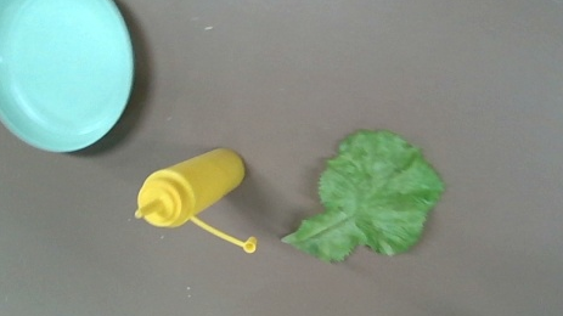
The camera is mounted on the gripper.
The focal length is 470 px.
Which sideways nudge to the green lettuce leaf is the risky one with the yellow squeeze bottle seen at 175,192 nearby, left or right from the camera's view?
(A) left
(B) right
(A) left
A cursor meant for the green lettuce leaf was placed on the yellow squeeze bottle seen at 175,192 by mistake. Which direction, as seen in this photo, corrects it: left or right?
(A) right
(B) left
(A) right
